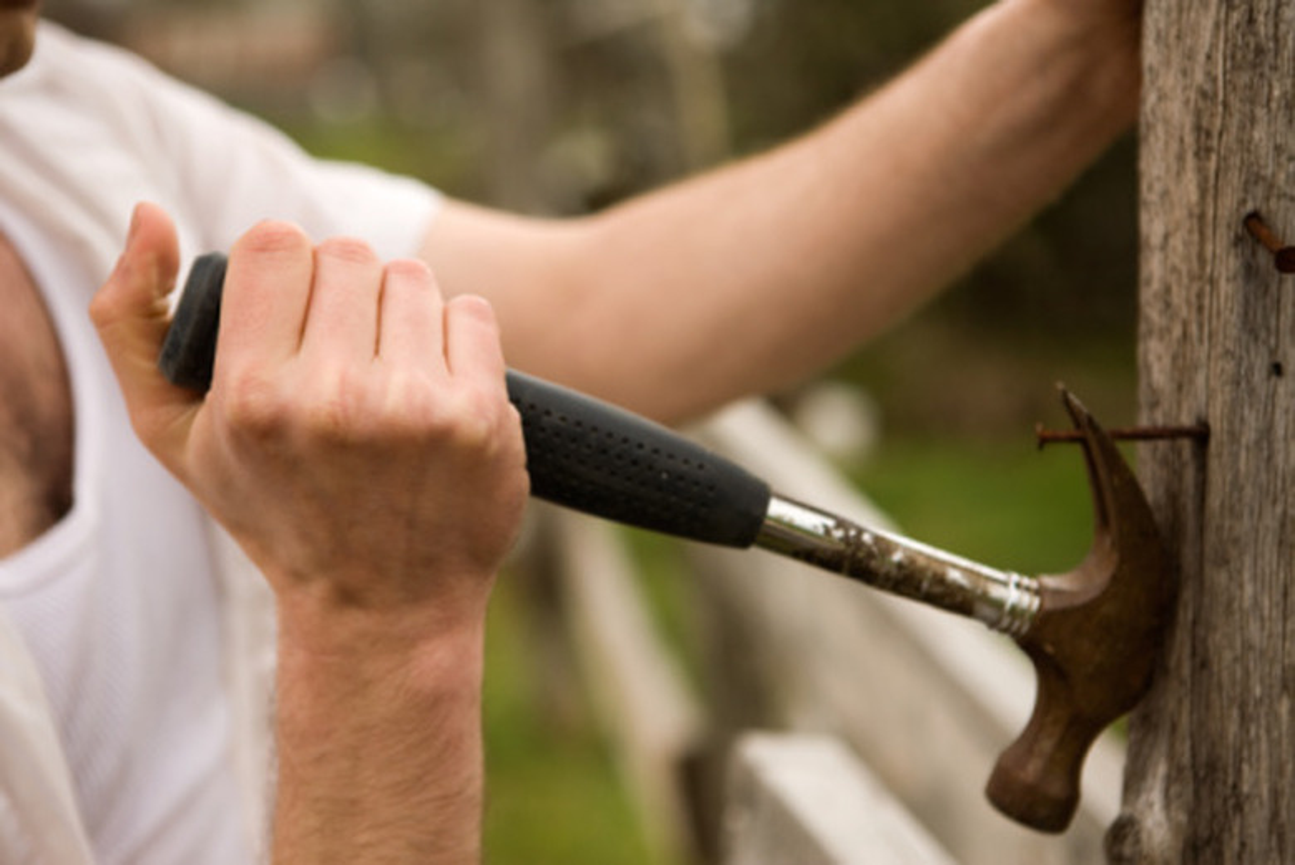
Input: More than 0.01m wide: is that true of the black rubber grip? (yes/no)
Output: Yes
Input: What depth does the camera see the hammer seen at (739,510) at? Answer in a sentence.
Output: The z-distance from the camera to the hammer seen at (739,510) is 0.705m.
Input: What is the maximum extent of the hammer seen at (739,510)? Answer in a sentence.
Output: The true length of the hammer seen at (739,510), not its pixel size, is 0.315m.
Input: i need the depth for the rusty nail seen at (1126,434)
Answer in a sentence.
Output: The range from the camera to the rusty nail seen at (1126,434) is 0.691m.
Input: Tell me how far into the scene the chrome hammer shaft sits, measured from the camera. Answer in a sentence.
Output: The distance between the lens and the chrome hammer shaft is 0.705m.
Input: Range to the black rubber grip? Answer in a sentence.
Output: The distance between the camera and the black rubber grip comes out to 0.699m.
